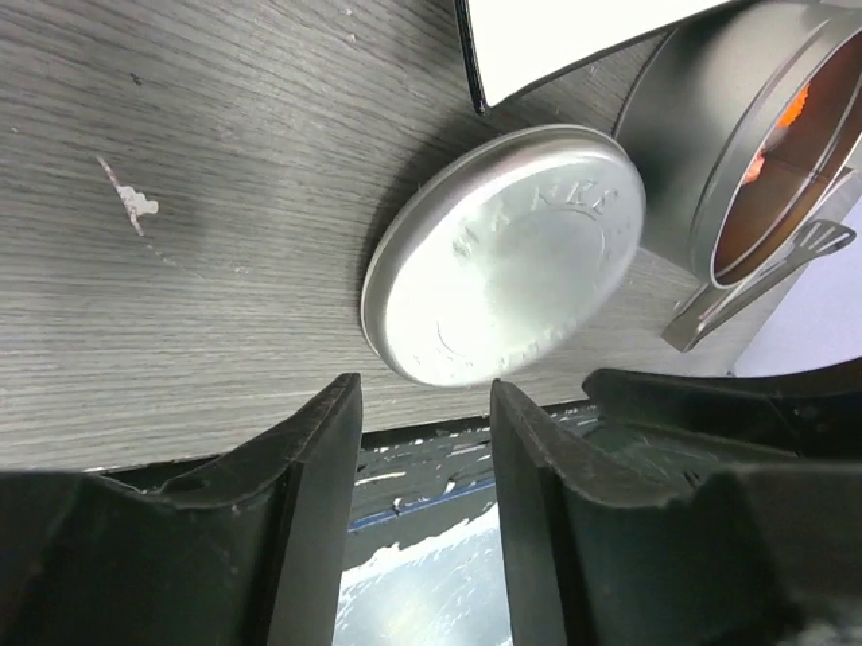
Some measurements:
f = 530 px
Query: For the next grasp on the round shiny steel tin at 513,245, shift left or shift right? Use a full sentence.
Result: To reach the round shiny steel tin at 513,245, the hand has to go right.
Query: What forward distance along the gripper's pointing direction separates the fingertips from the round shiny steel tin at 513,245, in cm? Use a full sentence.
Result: The approach depth from the fingertips to the round shiny steel tin at 513,245 is about 7.2 cm.
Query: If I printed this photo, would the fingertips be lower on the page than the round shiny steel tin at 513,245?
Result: Yes.
